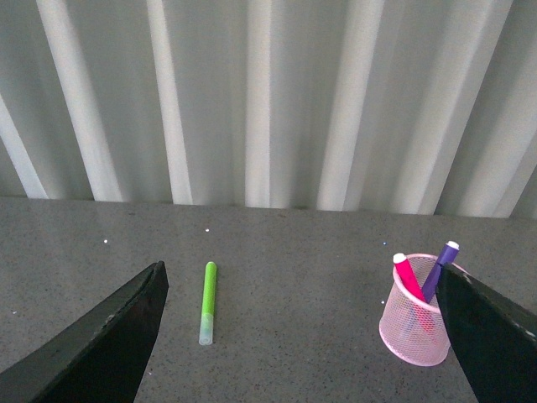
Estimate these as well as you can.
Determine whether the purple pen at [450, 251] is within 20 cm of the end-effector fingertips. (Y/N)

N

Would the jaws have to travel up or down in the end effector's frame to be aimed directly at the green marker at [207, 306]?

Move down.

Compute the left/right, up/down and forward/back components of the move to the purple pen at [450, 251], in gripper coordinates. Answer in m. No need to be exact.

It's 0.19 m right, 0.15 m down and 0.21 m forward in the gripper's frame.

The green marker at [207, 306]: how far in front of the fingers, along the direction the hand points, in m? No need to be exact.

0.23 m more.

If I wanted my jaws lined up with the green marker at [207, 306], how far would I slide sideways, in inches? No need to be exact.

3 in left, roughly.

